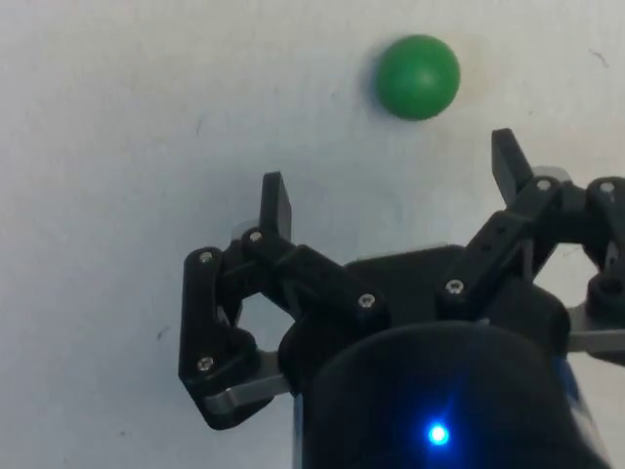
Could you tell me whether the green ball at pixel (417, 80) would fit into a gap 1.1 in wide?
No
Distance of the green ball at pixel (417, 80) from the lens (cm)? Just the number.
29.6
